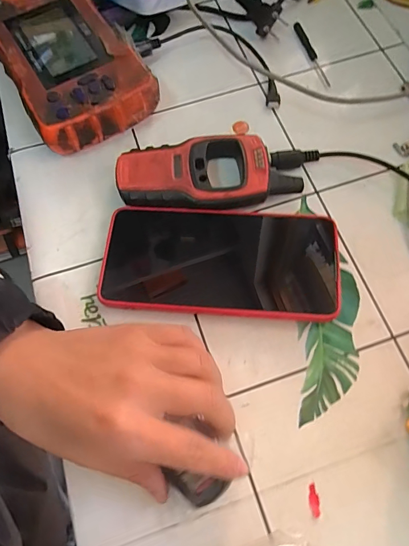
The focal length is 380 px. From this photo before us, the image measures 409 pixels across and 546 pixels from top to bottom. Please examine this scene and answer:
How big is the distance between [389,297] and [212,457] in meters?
0.16

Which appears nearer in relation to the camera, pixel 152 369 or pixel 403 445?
pixel 152 369

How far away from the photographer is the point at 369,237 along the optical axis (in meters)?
0.27

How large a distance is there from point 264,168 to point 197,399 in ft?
0.55

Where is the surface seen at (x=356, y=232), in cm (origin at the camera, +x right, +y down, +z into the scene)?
(10.9, -2.9, 27.4)

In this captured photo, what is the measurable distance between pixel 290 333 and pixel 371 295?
6.2 centimetres

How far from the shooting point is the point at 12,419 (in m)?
0.20

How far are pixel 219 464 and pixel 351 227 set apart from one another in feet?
0.60

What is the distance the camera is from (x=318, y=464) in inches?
8.88

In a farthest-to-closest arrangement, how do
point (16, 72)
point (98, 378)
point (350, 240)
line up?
point (16, 72) → point (350, 240) → point (98, 378)

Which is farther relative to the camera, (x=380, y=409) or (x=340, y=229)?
(x=340, y=229)

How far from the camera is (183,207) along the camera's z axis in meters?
0.28

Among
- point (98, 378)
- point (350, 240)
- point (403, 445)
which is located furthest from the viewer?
point (350, 240)

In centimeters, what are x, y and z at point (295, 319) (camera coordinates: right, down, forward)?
(5.9, 3.0, 24.8)

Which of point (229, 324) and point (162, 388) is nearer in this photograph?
point (162, 388)

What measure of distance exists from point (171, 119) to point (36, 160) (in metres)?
0.12

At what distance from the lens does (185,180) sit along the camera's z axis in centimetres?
27.3

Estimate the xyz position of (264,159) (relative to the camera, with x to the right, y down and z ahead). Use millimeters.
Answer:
(43, -82, 277)

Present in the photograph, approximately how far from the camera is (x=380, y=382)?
0.792ft

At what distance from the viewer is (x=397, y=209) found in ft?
0.92

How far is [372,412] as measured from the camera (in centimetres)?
23.5

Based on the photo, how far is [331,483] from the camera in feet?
0.73

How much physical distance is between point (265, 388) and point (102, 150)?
8.79 inches
